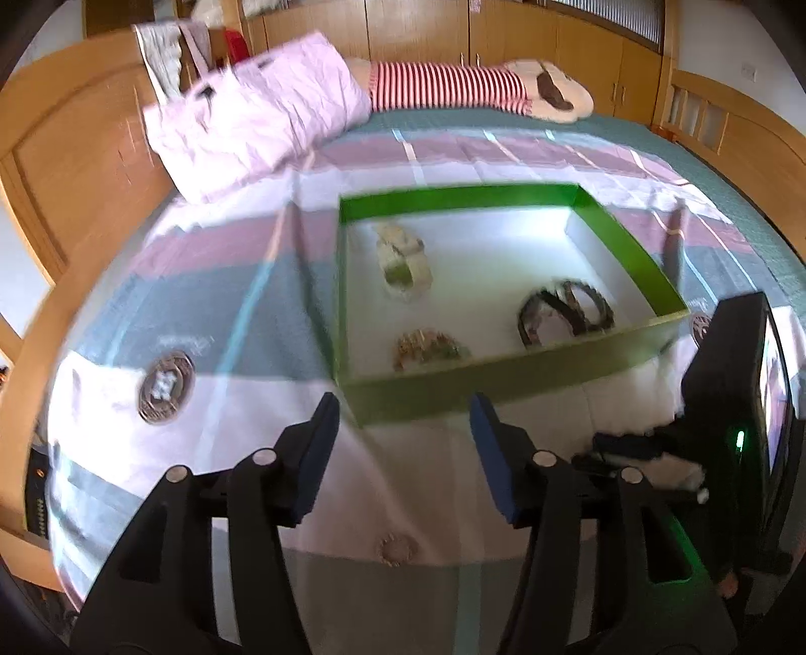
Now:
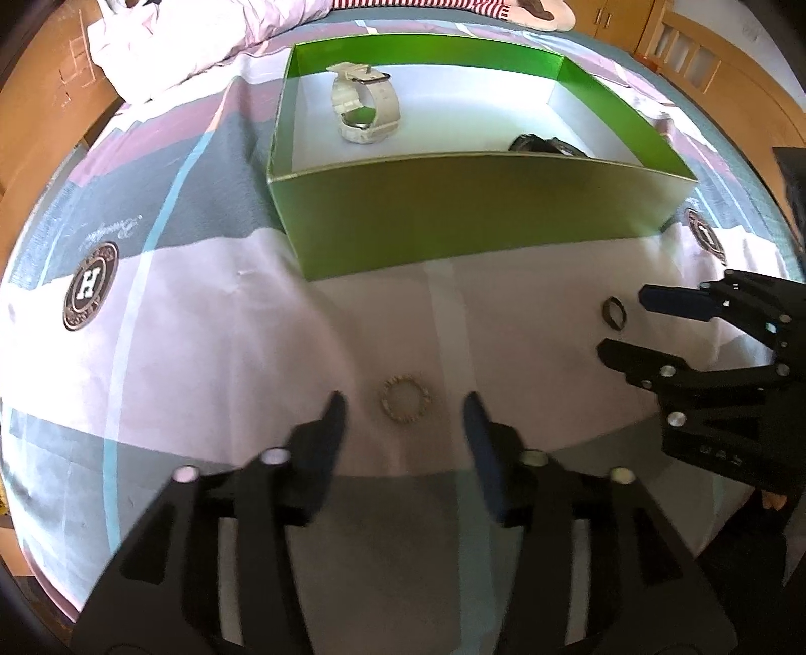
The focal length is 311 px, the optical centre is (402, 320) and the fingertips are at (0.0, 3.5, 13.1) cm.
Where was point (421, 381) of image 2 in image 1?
[440, 512]
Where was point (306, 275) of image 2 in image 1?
[358, 422]
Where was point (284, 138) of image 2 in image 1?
[342, 316]
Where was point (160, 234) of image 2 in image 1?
[233, 363]
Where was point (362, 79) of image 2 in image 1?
[401, 251]
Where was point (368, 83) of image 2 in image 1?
[407, 257]
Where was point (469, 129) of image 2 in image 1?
[492, 280]
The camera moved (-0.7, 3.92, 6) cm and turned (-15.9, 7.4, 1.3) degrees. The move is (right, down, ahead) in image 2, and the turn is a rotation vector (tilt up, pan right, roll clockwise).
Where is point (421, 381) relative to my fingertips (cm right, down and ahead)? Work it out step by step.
In image 1: (440, 512)
Lens distortion: too large to triangulate
Depth by eye ≈ 14.0 cm
Right of the camera = (x - centre x) · depth / focal length = (421 - 402) · 14.0 / 311 = 0.9 cm
Down from the camera = (y - centre y) · depth / focal length = (381 - 320) · 14.0 / 311 = 2.7 cm
From the fingertips = (right, down, depth) - fingertips = (0.9, 2.7, 14.0) - (0.0, 3.5, 13.1) = (0.9, -0.8, 0.9) cm
Would closing now pinch that exact spot? maybe
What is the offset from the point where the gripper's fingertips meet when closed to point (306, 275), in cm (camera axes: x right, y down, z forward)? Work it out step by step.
In image 1: (358, 422)
Lens distortion: too large to triangulate
Depth by eye ≈ 15.2 cm
Right of the camera ≈ -4.9 cm
Down from the camera ≈ -2.3 cm
From the fingertips = (right, down, depth) - fingertips = (-4.9, -2.3, 15.2) - (0.0, 3.5, 13.1) = (-4.9, -5.8, 2.1) cm
Would closing now pinch that exact spot? no
